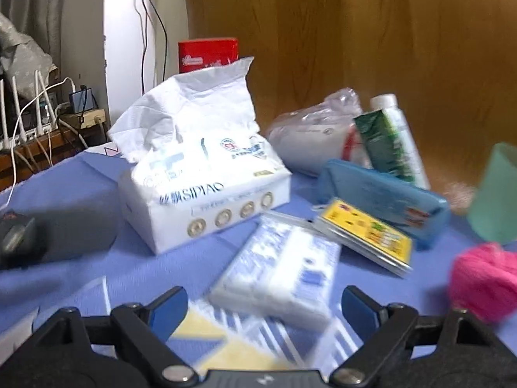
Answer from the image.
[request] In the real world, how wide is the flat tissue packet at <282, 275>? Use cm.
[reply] 7.1 cm
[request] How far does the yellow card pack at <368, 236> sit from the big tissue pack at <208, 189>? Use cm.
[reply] 13.4 cm
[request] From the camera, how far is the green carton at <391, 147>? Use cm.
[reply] 27.9 cm
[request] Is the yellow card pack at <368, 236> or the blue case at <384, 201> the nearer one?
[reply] the yellow card pack
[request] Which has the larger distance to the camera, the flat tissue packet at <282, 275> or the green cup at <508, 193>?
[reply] the green cup
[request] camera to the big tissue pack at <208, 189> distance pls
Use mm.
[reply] 229 mm
